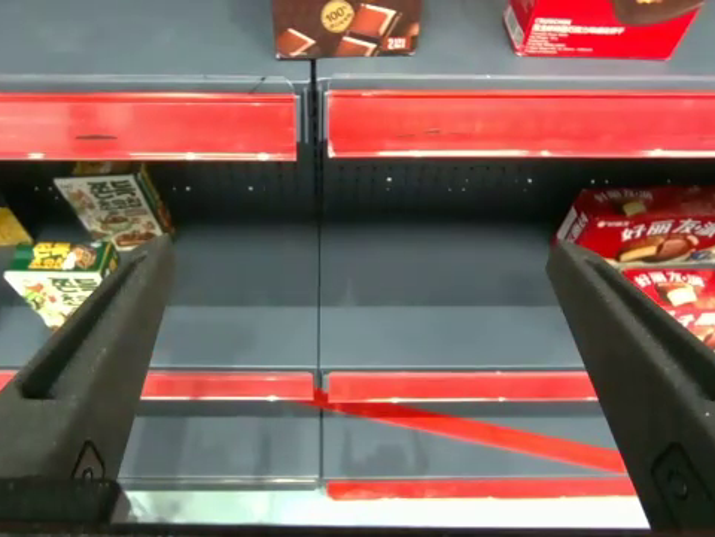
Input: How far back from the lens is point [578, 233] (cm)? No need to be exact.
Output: ~71 cm.
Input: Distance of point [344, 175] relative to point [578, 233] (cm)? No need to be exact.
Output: ~34 cm.
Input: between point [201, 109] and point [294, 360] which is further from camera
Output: Point [294, 360].
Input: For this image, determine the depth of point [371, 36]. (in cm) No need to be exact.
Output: ~31 cm.
